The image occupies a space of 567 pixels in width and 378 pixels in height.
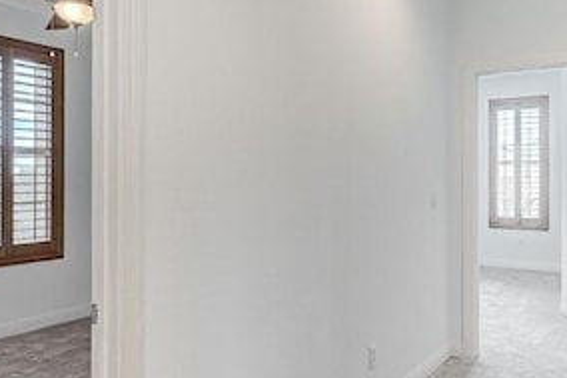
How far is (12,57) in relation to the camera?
15.8ft

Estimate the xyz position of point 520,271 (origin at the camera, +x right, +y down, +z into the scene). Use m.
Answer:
(3.46, 1.19, 7.44)

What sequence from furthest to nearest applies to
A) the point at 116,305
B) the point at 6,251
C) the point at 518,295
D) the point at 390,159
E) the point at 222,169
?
1. the point at 518,295
2. the point at 6,251
3. the point at 390,159
4. the point at 222,169
5. the point at 116,305

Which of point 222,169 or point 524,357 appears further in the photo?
point 524,357

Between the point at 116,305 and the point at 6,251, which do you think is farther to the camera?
the point at 6,251

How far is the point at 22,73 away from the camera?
491 centimetres

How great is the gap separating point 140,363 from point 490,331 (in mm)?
3825

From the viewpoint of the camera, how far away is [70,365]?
4064mm

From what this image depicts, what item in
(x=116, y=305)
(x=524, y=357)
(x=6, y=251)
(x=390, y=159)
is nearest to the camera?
(x=116, y=305)

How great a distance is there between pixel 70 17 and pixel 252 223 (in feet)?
6.18

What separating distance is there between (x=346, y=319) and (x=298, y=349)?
0.43m

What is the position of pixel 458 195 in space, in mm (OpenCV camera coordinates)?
(1325, 45, 3879)

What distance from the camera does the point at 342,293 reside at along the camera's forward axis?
2.63 meters

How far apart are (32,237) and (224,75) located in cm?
382

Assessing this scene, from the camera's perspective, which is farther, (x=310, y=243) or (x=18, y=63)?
(x=18, y=63)

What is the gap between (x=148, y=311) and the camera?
1.65m

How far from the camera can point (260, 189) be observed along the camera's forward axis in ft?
6.91

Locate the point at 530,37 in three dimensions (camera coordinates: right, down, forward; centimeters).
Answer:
(173, -105, 354)

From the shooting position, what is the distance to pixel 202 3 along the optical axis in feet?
5.96

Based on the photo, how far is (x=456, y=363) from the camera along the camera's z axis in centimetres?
379

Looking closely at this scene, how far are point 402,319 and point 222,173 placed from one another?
6.01 feet

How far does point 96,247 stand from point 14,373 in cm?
290

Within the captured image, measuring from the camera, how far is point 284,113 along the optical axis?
223cm
